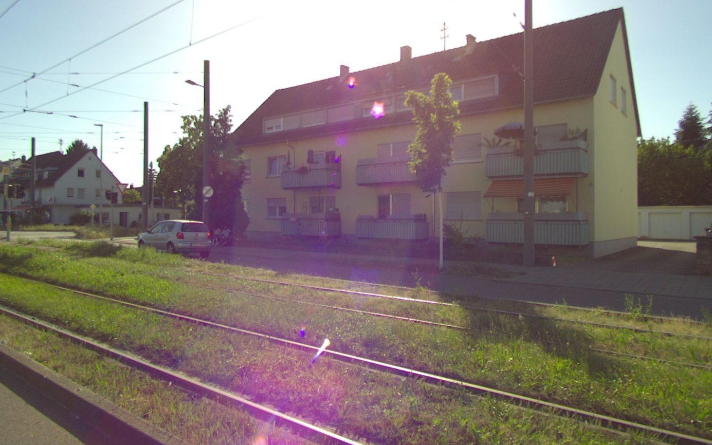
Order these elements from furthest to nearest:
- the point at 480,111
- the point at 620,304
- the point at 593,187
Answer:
the point at 480,111
the point at 593,187
the point at 620,304

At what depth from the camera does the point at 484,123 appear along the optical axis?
76.9 feet

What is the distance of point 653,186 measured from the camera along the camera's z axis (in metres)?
43.6

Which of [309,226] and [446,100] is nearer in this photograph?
[446,100]

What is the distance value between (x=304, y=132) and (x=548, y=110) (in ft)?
48.0

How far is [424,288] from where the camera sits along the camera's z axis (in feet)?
36.7

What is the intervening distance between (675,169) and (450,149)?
119 feet

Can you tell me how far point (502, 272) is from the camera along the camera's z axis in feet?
47.1

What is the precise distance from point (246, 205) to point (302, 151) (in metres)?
6.48

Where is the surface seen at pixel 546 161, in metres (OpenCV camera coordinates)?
(7.74, -2.43, 20.40)

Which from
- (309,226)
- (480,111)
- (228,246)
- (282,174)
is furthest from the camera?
(282,174)

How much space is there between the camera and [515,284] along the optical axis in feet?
41.5

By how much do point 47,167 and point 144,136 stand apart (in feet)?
161

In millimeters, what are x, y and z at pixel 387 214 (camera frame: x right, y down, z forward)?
(1695, -446, 26893)

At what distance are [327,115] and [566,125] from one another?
45.2ft

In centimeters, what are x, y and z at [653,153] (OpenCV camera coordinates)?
(2619, -595, 4469)

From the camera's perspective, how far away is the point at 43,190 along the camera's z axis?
64.5 meters

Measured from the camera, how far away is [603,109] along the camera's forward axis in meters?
22.4

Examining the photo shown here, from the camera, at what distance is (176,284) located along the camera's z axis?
1051cm

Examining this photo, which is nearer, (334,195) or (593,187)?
(593,187)

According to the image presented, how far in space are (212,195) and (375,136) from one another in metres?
9.61

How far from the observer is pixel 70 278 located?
10.4 m

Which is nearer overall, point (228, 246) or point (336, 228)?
point (228, 246)
